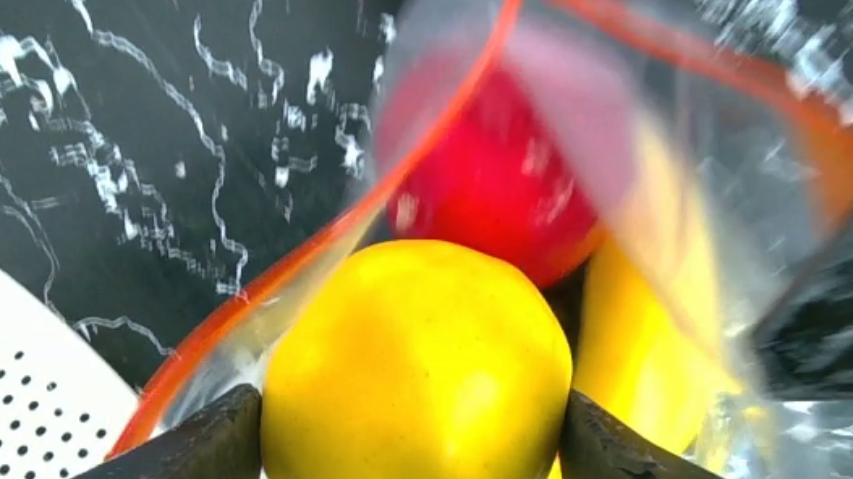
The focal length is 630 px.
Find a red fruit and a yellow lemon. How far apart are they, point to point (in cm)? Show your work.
Red fruit: at (488, 190), depth ≈ 20.4 cm
Yellow lemon: at (415, 398), depth ≈ 12.2 cm
Offset in the image plane ≈ 6.2 cm
Depth offset = 20.4 - 12.2 = 8.2 cm
Distance = √(offset in the image plane² + depth offset²) = √(6.2² + 8.2²) = 10.3 cm
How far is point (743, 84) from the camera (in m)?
0.310
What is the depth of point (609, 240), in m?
0.223
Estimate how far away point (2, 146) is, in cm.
30.0
